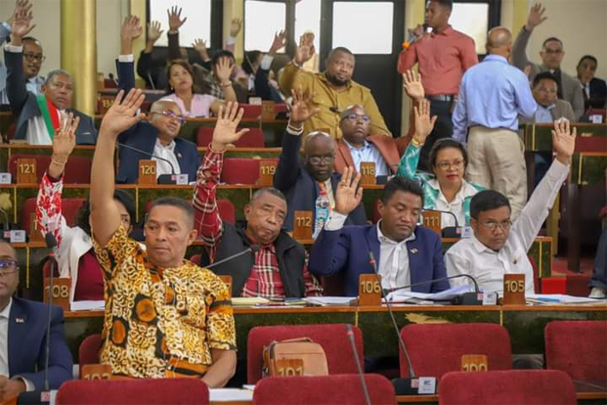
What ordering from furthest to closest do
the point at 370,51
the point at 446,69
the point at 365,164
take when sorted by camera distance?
the point at 370,51 > the point at 446,69 > the point at 365,164

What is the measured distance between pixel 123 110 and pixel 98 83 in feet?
32.3

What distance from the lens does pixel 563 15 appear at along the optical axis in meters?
18.3

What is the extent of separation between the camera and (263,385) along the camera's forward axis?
4.49 m

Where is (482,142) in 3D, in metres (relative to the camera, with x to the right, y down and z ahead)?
(0.99, -0.33, 10.33)

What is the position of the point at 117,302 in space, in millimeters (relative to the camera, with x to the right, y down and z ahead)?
(-531, 286, 5316)

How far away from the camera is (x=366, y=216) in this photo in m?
8.85

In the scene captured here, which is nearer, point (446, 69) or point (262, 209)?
point (262, 209)

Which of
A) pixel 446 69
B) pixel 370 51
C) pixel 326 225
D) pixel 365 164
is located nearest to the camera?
pixel 326 225

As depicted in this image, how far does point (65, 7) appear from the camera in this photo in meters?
12.0

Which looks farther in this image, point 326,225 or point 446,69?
point 446,69

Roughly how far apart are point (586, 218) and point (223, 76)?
2951mm

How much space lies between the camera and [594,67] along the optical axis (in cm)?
1627

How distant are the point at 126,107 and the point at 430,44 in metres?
6.35

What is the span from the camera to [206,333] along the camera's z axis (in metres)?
5.51

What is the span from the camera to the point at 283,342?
5289mm

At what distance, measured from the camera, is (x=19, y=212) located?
8516 millimetres

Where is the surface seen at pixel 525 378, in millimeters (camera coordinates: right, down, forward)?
(576, 455, 4825)

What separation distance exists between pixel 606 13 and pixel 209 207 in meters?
12.3

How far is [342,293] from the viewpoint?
7.03 metres

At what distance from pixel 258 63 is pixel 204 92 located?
2.67 meters

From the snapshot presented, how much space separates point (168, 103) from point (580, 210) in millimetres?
2388

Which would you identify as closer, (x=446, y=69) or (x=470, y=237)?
(x=470, y=237)
